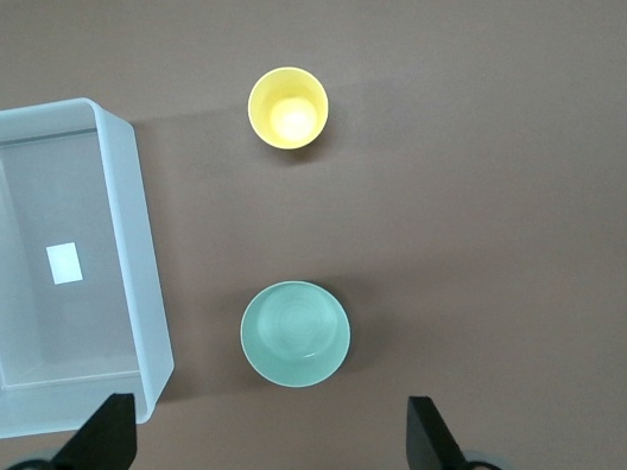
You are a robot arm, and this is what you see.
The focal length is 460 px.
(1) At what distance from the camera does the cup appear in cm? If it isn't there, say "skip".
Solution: 50.6
